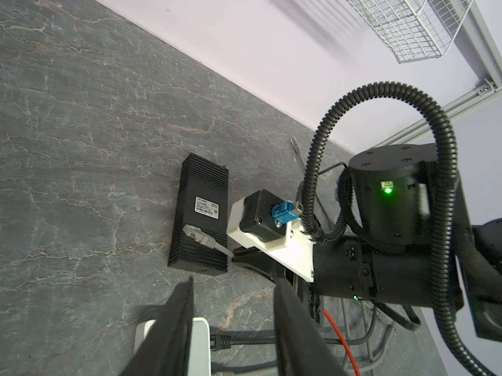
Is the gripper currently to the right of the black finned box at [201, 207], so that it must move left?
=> Yep.
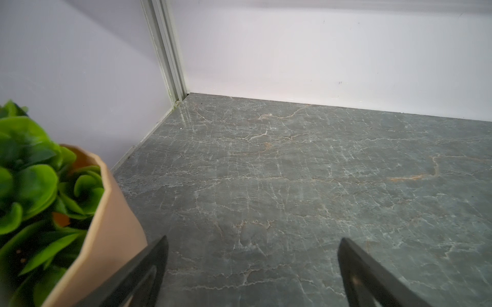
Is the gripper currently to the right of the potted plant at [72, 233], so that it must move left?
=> Yep.
